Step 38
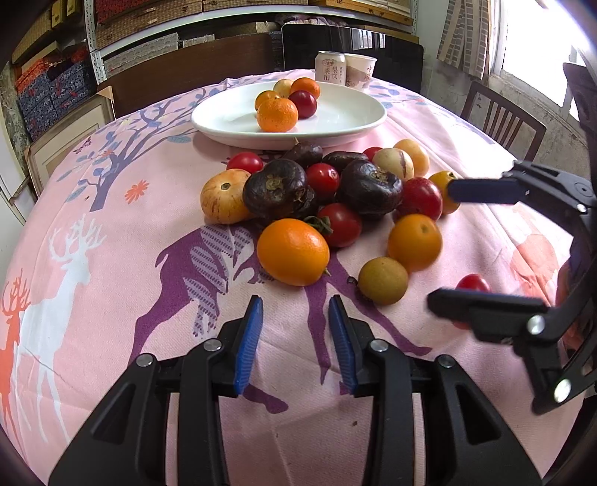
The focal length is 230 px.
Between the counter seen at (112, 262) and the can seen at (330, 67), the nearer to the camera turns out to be the counter.
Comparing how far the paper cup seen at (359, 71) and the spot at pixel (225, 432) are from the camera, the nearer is the spot at pixel (225, 432).
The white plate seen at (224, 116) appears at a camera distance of 279 millimetres.
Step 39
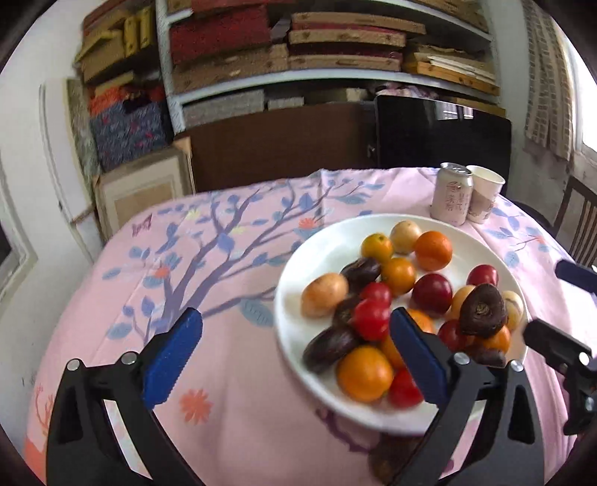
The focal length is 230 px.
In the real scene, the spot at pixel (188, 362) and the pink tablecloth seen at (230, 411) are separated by 65 millimetres, point to point.
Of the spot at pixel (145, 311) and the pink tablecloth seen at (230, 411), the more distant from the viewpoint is the spot at pixel (145, 311).
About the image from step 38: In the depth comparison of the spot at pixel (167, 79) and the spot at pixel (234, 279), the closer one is the spot at pixel (234, 279).
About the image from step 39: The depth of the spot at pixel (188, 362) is 178 millimetres.
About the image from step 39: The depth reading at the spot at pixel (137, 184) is 924 millimetres.
